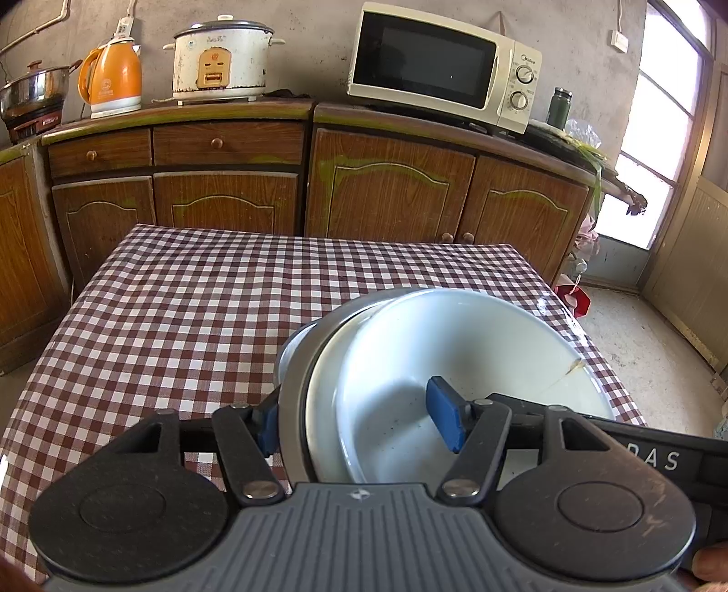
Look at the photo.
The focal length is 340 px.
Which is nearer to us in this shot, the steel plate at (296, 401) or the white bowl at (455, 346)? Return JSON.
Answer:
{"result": "steel plate"}
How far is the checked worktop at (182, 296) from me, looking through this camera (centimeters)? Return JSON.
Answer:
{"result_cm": 46.5}
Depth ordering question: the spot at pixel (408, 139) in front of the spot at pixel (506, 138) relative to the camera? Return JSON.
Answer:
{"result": true}
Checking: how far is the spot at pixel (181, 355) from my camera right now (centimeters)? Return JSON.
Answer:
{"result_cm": 38.0}
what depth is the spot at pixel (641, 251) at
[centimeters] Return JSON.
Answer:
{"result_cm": 166.2}
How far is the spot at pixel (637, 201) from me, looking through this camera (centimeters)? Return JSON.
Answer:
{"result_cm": 71.3}
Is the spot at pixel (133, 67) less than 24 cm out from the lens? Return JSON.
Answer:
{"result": false}
